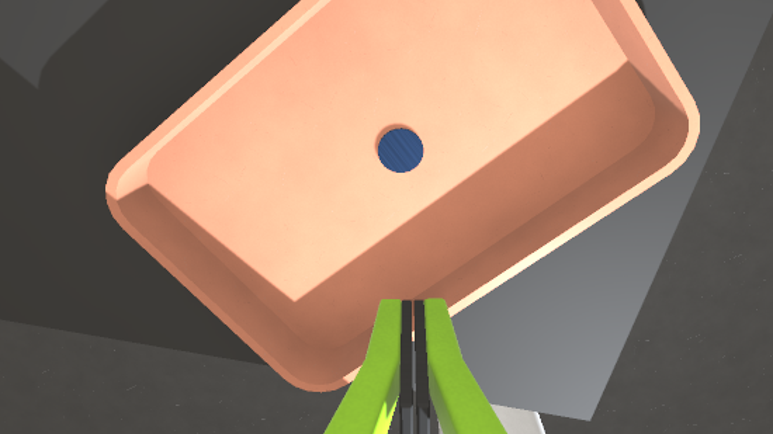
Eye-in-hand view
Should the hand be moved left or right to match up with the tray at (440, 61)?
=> right
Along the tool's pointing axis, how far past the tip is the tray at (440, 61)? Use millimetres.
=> approx. 135 millimetres
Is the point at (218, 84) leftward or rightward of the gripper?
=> left
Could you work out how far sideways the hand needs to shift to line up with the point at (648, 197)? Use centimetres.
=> 13.2 centimetres to the right
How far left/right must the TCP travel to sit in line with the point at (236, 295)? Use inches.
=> 3.8 inches to the left
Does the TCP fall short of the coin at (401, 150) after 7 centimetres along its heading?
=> yep
